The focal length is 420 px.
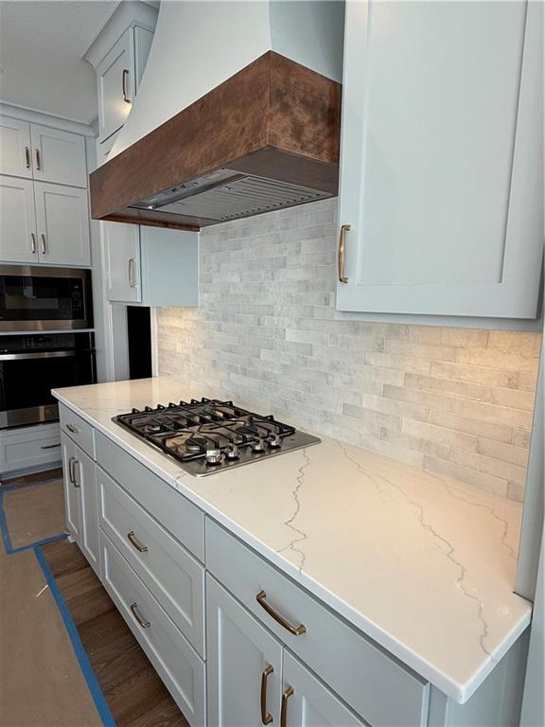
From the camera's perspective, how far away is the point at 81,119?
305 centimetres

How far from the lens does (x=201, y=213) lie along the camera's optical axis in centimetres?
189

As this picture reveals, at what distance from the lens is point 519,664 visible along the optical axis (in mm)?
766

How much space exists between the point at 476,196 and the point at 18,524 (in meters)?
3.01

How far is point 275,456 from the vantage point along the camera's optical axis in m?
1.38

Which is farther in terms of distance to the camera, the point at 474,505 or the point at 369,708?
the point at 474,505

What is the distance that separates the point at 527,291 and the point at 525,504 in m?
0.37

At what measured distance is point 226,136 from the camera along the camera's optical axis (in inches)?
43.2

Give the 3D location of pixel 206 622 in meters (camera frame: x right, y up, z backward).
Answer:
(-0.18, -0.71, -1.16)

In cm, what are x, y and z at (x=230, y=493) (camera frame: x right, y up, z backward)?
(-11, -35, -112)

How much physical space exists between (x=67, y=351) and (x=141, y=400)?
156 cm

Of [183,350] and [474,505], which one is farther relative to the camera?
[183,350]

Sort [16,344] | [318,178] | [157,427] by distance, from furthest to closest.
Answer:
[16,344] > [157,427] > [318,178]

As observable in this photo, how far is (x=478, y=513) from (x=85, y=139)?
141 inches

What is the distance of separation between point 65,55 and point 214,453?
7.22ft

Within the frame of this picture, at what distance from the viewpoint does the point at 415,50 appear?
85cm

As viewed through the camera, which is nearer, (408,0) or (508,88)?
(508,88)

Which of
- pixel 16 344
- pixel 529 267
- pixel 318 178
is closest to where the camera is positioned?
pixel 529 267

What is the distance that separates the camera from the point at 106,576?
1877mm

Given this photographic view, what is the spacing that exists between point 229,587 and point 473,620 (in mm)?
575

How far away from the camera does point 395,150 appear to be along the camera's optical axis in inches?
35.6

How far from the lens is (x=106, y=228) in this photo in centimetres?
243

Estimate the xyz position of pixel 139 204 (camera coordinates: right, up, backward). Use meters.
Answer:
(-0.54, 0.64, -1.71)
